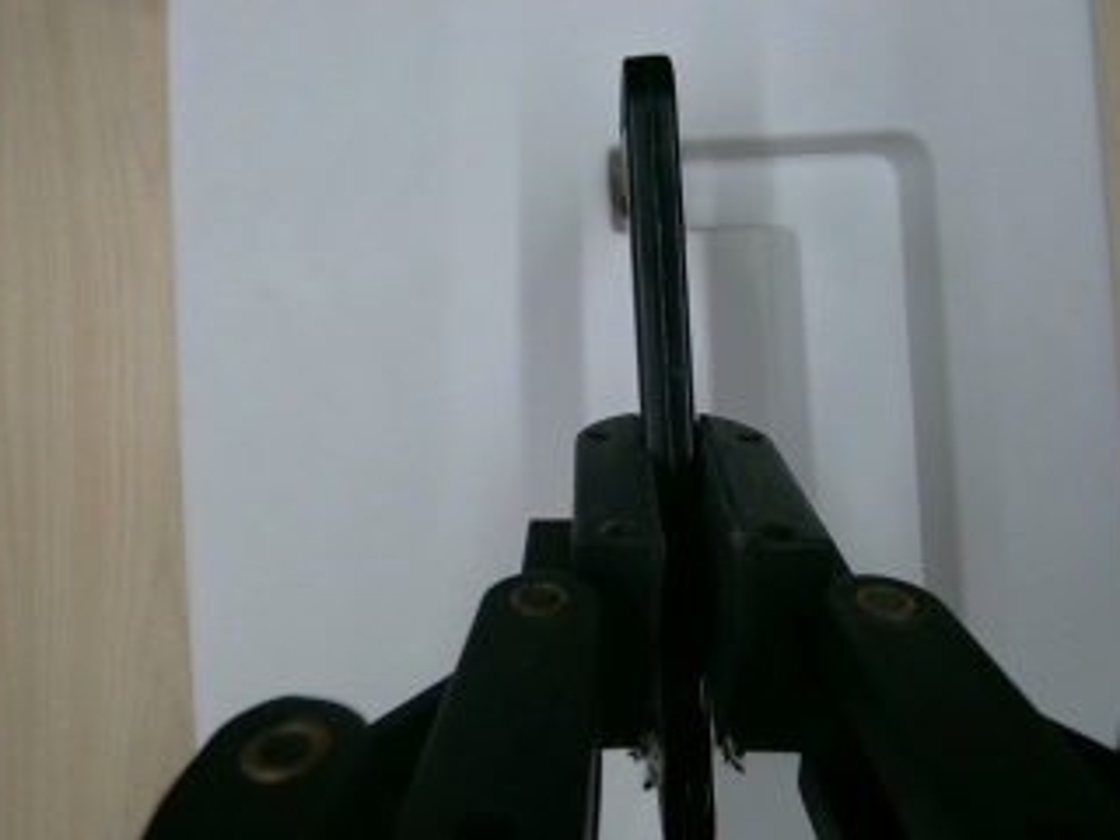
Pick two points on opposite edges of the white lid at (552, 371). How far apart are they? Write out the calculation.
True span ≈ 34.9 cm
Endpoints: (180, 371), (1118, 371)
Apparent span = 1118 - 180 = 938 px
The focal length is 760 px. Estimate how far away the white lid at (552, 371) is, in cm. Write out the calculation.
Depth = focal length × true span / apparent span = 760 × 34.9 / 938 = 28.3 cm
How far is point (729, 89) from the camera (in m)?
0.28
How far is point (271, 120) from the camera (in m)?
0.29
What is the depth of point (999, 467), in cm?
27.7
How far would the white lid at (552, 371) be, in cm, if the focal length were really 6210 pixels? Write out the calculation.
Depth = focal length × true span / apparent span = 6210 × 34.9 / 938 = 231.1 cm
